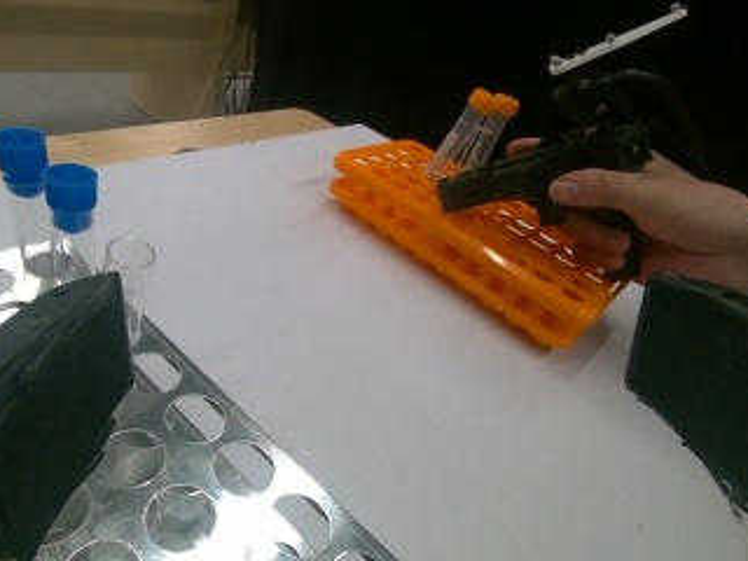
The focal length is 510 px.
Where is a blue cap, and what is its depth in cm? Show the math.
Position in the image: (19, 141)
Edge pixels: (16, 126), (24, 186)
Size in pixels = √((24 - 16)² + (186 - 126)²) = 61 px
Actual size ≈ 2.1 cm
Distance = focal length · actual size / size in pixels = 510 · 2.1 / 61 = 17.6 cm
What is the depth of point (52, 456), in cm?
6.8
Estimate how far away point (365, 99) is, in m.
1.387
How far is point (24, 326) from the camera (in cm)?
7.0
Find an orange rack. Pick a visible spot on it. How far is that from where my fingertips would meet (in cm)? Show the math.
Where the fingertips would meet: at (369, 289), depth ≈ 11.2 cm
Orange rack: at (506, 258), depth ≈ 36.6 cm
Ahead = object depth - fingertip depth = 36.6 - 11.2 = 25.4 cm
Right of the fingertips ≈ 12.1 cm
Down from the fingertips ≈ -1.8 cm
Straight-line distance = √(ahead² + right² + down²) = √(25.4² + 12.1² + (-1.8)²) = 28.2 cm
